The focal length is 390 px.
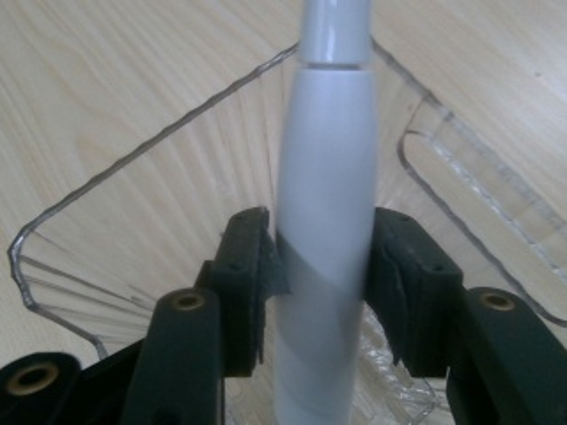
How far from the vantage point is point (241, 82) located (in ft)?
0.760

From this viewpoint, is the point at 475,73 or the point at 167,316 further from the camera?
the point at 475,73

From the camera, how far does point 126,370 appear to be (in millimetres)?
65

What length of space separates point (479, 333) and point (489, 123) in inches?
7.77

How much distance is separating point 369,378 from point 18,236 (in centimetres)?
18.4

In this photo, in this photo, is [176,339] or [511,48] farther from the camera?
[511,48]

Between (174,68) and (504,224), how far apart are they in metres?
0.208

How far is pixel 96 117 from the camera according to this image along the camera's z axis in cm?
22.1

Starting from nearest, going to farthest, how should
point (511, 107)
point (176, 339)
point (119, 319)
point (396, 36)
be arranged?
point (176, 339) < point (119, 319) < point (511, 107) < point (396, 36)

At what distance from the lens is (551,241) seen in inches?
7.68

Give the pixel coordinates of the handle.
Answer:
(330, 133)

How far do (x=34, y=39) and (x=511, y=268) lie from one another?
0.310 meters

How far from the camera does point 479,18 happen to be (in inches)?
9.97

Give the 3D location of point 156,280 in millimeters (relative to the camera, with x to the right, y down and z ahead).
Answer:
(-61, 33, 186)

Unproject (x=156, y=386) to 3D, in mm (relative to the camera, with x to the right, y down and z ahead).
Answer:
(-17, 23, 50)

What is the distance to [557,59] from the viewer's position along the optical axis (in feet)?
0.791

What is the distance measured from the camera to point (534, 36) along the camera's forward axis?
0.248 meters

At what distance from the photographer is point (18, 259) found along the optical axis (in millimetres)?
189
